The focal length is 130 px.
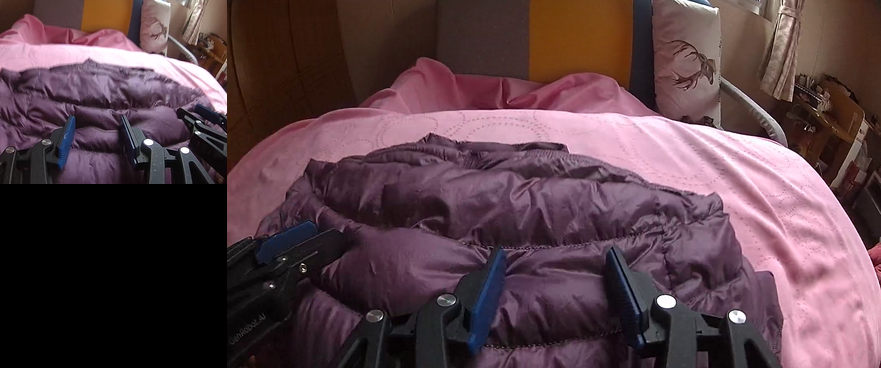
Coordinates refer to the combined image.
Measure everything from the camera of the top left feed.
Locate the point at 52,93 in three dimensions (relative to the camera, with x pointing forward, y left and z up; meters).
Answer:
(0.145, 0.077, -0.003)

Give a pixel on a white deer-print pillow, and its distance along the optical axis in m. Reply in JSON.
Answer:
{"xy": [156, 23], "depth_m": 0.821}

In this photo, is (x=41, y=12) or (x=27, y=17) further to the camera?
(x=41, y=12)

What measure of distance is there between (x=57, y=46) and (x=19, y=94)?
239 millimetres

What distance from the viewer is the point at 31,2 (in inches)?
25.26

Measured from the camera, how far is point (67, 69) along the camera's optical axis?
0.18 metres

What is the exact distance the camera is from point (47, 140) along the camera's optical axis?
2.80 inches

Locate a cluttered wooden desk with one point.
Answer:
(216,47)

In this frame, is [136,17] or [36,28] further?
[136,17]

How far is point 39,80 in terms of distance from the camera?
0.500ft

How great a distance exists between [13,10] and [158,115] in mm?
1298

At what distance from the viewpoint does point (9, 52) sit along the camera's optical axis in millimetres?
246

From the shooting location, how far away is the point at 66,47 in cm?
32.8

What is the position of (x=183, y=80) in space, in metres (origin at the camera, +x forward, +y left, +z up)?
(0.386, -0.244, 0.038)

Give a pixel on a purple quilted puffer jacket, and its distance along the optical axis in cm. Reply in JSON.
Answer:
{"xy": [90, 90], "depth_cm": 15.8}

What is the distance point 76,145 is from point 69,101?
5.8 centimetres

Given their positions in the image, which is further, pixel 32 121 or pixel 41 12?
pixel 41 12

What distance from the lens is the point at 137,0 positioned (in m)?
0.77

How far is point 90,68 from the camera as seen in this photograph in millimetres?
196

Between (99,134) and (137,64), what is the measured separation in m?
0.29
